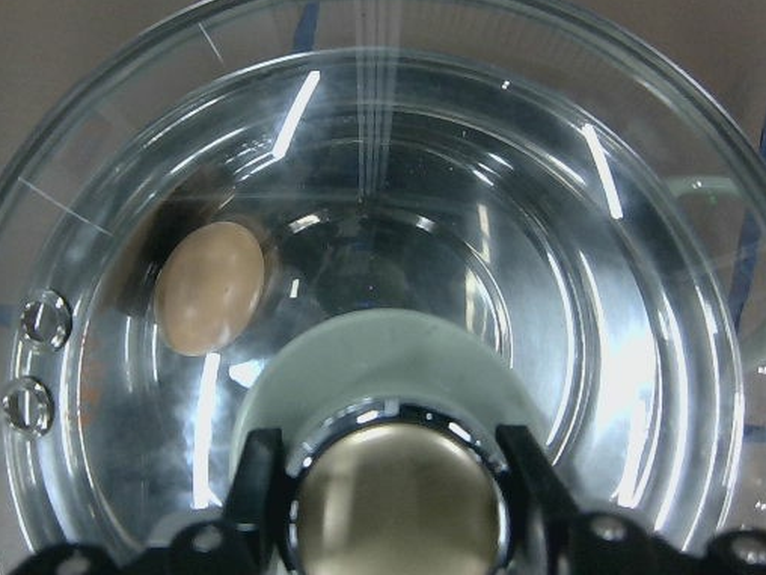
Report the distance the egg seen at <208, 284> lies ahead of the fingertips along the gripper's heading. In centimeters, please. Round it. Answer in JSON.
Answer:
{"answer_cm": 10}
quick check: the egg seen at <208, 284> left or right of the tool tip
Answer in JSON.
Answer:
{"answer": "left"}
